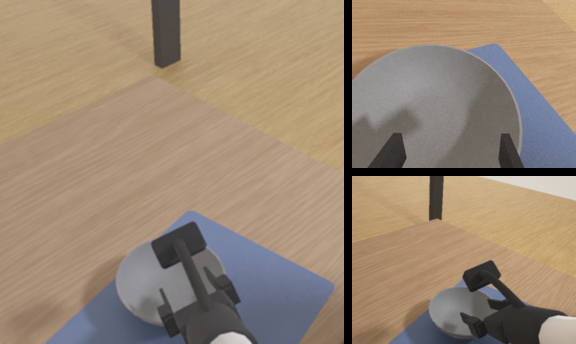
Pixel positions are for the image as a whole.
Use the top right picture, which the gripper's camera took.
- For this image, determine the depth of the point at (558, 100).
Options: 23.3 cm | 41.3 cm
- 23.3 cm
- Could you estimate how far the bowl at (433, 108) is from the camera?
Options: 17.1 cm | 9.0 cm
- 17.1 cm
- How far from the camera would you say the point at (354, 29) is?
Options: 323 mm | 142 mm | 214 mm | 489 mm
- 214 mm
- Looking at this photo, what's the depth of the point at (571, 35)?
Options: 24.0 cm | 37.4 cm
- 37.4 cm
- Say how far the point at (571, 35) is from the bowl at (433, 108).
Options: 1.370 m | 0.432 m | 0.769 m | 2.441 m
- 0.432 m
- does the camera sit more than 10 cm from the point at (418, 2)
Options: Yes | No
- Yes
